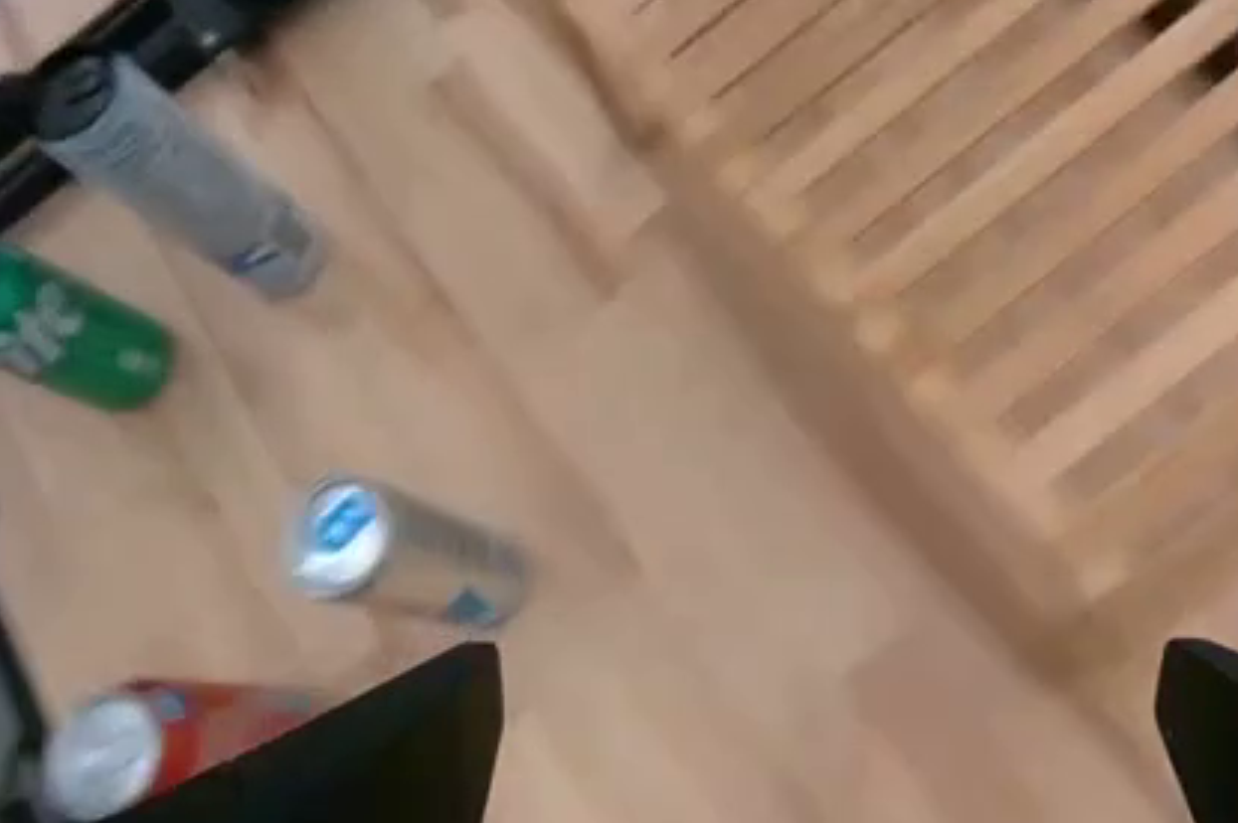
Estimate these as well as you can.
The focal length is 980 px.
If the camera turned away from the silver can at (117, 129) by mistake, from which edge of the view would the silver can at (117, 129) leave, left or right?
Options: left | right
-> left
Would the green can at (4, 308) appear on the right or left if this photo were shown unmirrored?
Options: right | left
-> left
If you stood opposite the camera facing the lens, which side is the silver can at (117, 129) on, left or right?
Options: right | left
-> right
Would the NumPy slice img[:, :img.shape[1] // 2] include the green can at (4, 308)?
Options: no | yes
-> yes
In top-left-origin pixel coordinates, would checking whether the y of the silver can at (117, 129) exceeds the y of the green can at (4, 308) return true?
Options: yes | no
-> no
